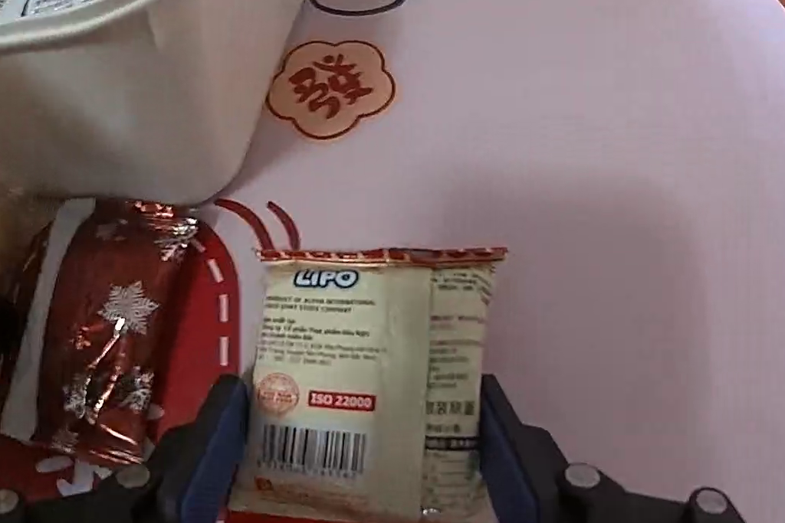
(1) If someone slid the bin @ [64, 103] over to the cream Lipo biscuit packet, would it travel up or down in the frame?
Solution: down
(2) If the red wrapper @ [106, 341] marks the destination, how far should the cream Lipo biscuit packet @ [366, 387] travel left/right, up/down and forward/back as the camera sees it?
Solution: left by 75 millimetres, then up by 7 millimetres, then forward by 10 millimetres
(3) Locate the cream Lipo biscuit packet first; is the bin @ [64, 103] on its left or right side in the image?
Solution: left
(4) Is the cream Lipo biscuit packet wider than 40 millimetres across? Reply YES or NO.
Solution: YES
